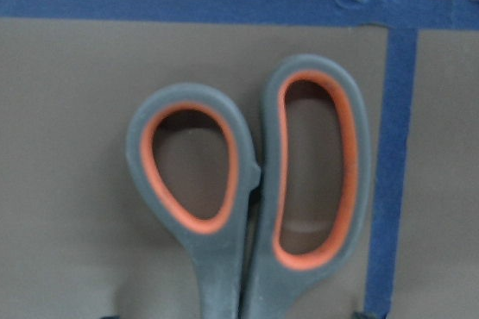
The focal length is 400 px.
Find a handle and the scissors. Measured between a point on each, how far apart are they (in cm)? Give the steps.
Handle: at (280, 276), depth ~ 14.0 cm
Scissors: at (243, 306), depth ~ 14.2 cm
Difference in the image plane ~ 1.7 cm
Depth difference = 14.2 - 14.0 = 0.2 cm
Straight-line distance = sqrt(difference in the image plane**2 + depth difference**2) = sqrt(1.7**2 + 0.2**2) = 1.7 cm
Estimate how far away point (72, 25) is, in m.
0.132
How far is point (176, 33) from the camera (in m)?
0.132
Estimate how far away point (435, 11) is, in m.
0.129
